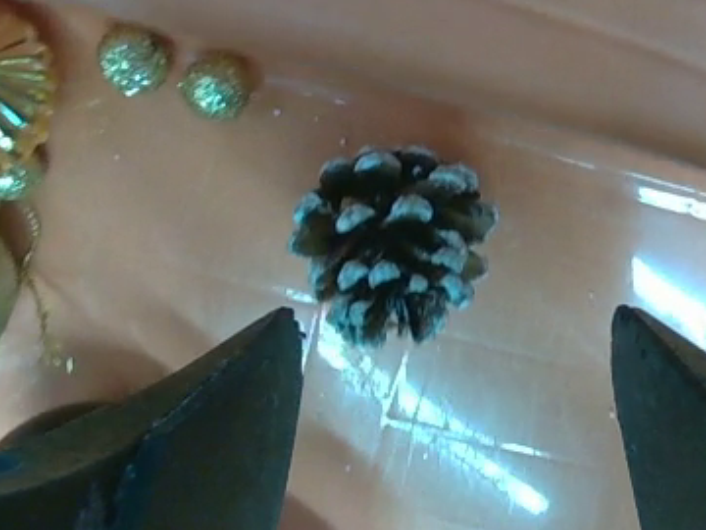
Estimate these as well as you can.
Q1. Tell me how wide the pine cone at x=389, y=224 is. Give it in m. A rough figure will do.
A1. It's about 0.04m across.

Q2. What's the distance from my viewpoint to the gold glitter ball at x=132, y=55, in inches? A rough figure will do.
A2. 6in, roughly.

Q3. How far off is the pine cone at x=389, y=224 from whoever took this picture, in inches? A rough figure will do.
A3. That's 5in.

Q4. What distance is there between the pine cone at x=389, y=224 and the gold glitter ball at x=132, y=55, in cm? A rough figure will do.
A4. Straight line: 6cm.

